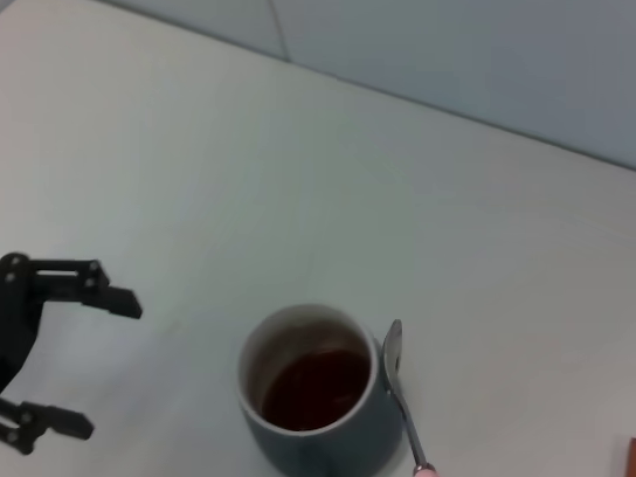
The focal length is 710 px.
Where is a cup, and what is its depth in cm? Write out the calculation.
Pixel: (330, 457)
Edges: (257, 443), (383, 380)
Span in pixels = √((383 − 257)² + (443 − 380)²) = 141 px
Actual span ≈ 7.8 cm
Depth = focal length × actual span / span in pixels = 710 × 7.8 / 141 = 39.3 cm
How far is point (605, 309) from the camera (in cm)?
44.2
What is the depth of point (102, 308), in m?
0.364
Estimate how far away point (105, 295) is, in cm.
35.9
